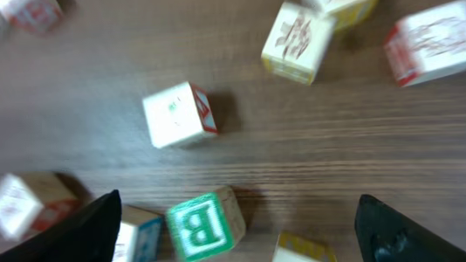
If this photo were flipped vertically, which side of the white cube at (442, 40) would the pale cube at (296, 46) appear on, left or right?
Left
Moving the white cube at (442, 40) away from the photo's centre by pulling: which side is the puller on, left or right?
Right
